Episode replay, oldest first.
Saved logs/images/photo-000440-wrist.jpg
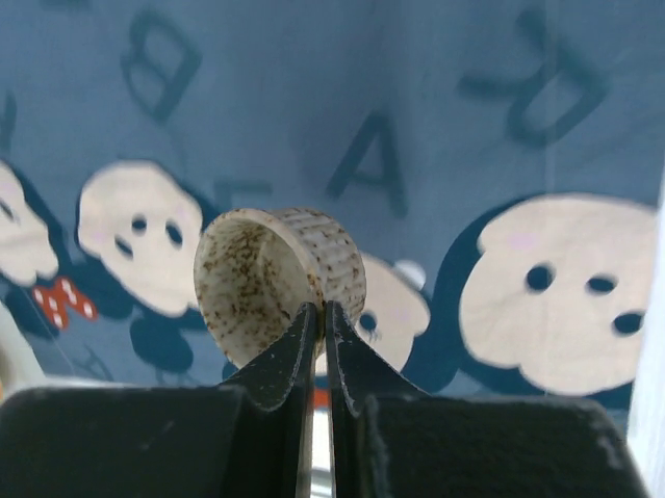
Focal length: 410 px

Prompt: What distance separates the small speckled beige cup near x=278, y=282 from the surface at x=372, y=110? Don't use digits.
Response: Eleven centimetres

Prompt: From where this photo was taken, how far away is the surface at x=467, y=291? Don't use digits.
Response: Twenty-six centimetres

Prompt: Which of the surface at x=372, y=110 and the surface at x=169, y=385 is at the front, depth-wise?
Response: The surface at x=372, y=110

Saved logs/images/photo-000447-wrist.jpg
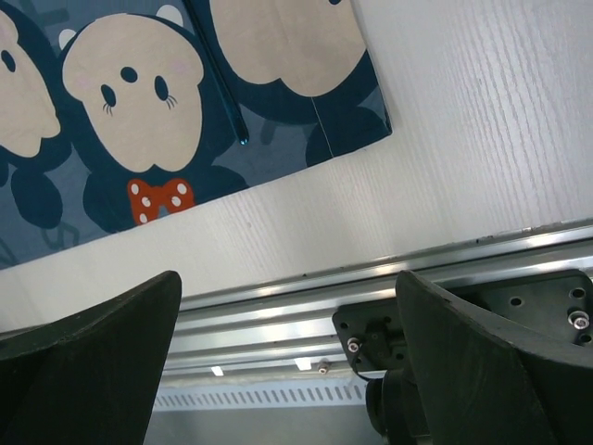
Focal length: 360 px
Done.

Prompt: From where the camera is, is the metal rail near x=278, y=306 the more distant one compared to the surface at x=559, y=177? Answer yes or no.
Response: Yes

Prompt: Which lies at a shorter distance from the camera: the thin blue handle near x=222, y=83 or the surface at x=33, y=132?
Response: The thin blue handle near x=222, y=83

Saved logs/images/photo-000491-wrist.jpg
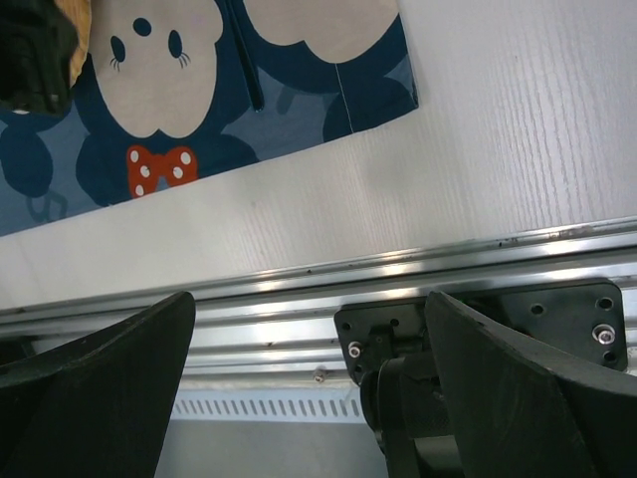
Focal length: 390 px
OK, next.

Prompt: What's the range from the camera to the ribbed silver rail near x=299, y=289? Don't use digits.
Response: Thirty-four centimetres

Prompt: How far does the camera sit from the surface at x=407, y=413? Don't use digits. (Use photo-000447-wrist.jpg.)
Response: Nineteen centimetres

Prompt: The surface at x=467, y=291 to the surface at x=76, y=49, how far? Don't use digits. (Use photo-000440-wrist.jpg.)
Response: Twenty-nine centimetres

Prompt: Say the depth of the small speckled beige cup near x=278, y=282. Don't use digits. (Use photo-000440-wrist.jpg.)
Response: Twenty centimetres

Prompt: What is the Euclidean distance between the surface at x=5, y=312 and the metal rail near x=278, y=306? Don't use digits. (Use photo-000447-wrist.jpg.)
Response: Forty-two centimetres

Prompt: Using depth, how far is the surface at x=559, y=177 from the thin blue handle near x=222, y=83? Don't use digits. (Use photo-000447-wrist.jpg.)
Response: Twenty-five centimetres

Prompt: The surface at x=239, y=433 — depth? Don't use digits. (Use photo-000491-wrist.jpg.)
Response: Forty-one centimetres

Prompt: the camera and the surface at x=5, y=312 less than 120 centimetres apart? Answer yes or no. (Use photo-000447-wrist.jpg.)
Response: Yes

